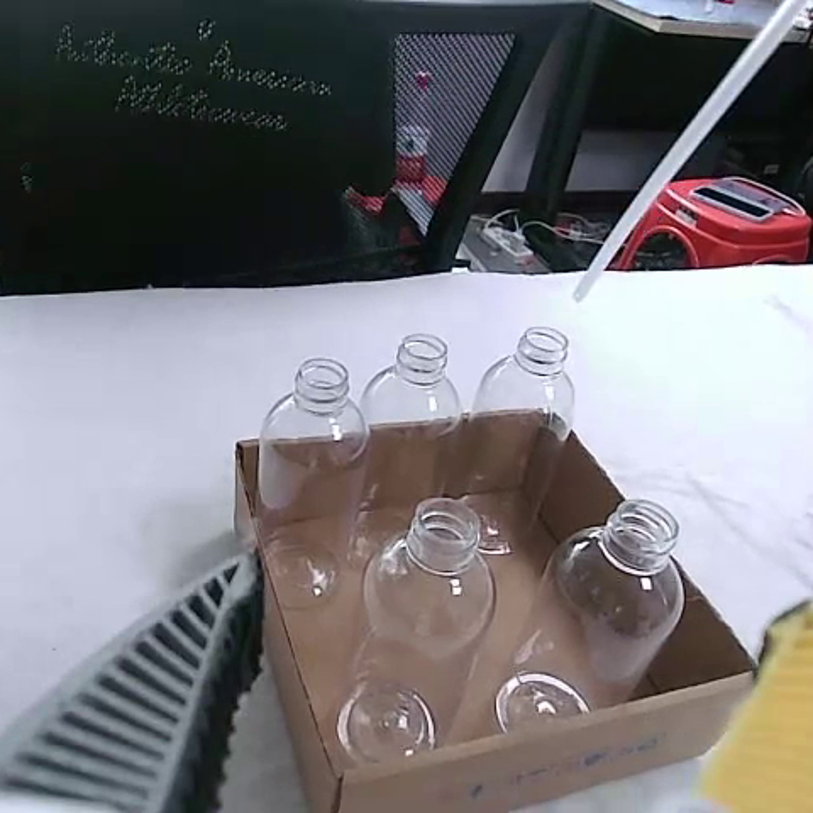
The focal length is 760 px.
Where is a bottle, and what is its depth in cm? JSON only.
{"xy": [607, 610], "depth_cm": 23.5}
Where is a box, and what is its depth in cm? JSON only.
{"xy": [485, 769], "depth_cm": 23.6}
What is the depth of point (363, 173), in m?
0.669
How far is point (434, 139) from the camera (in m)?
0.659
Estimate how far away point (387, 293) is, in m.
0.559
